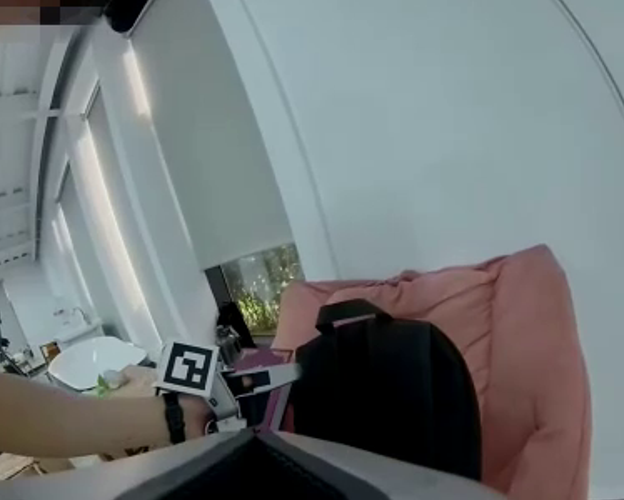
The depth of point (186, 197) is one hundred twenty-two centimetres.
From point (271, 157) to point (77, 305) it is three hundred ninety-eight centimetres.
Point (247, 265) lies at roughly one hundred thirty-six centimetres from the camera.
